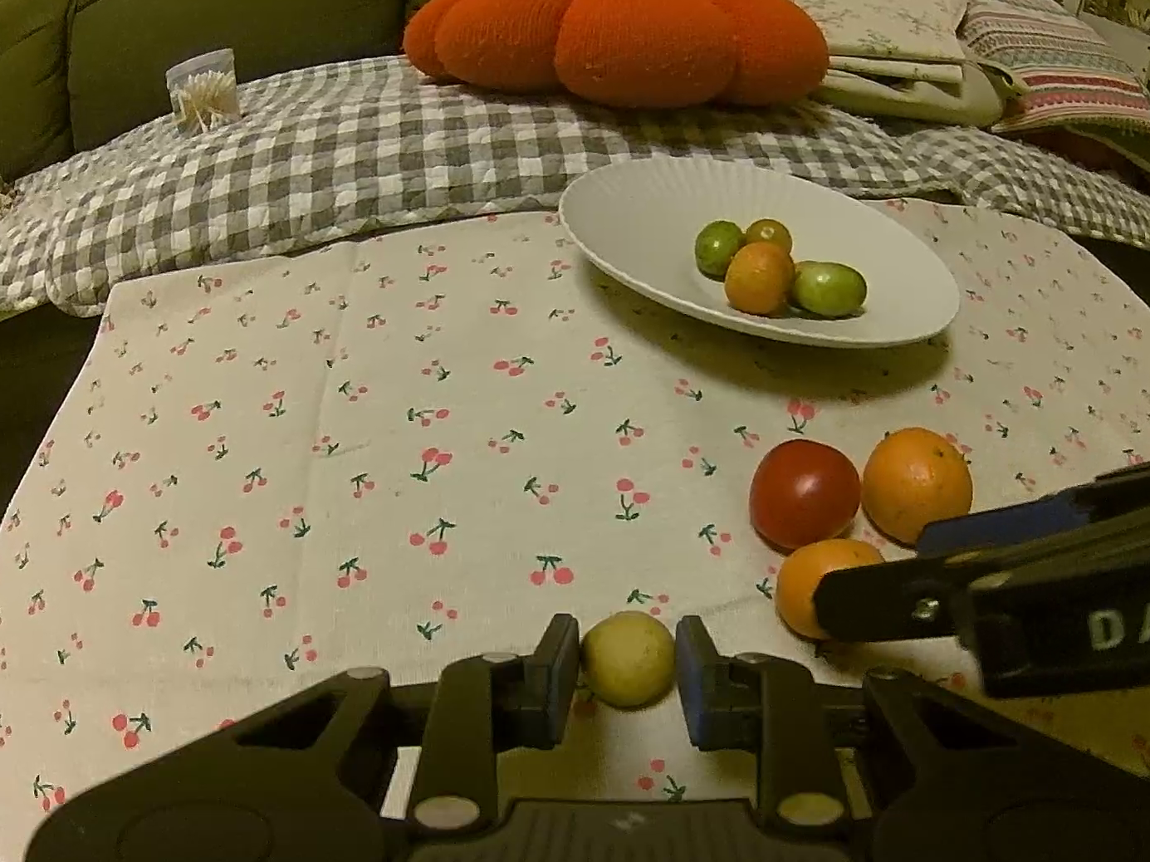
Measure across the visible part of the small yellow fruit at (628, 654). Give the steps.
Actual size ≈ 2.8 cm
Endpoints: (628, 610), (628, 710)
Apparent size = 710 - 610 = 100 px
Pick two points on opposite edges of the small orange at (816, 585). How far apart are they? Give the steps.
Actual size ≈ 3.2 cm
Endpoints: (788, 628), (849, 538)
Apparent size = √((849 - 788)² + (628 - 538)²) = 109 px
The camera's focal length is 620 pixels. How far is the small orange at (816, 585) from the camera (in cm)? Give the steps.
Distance = focal length × actual size / apparent size = 620 × 3.2 / 109 = 18.2 cm
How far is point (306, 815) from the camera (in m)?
0.054
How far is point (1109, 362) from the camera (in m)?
0.319
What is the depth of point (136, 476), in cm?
21.0
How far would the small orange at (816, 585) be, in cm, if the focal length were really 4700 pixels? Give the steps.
Distance = focal length × actual size / apparent size = 4700 × 3.2 / 109 = 138.0 cm
